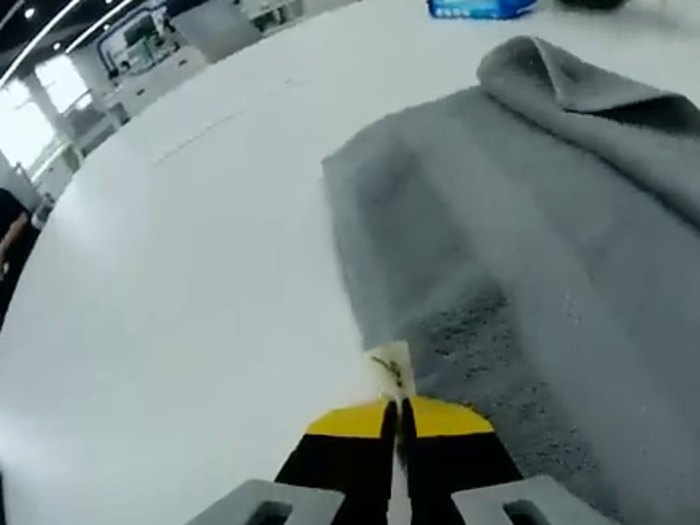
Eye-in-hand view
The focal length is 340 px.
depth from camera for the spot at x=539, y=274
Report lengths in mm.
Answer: 126 millimetres.
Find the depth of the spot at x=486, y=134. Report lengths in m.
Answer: 0.189 metres.
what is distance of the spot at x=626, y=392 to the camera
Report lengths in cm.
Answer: 8.4 centimetres.
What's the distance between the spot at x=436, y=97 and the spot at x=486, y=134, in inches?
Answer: 3.9 inches.
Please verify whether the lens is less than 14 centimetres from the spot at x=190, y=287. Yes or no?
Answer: No.
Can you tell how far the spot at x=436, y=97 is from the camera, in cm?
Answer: 26.5 centimetres.
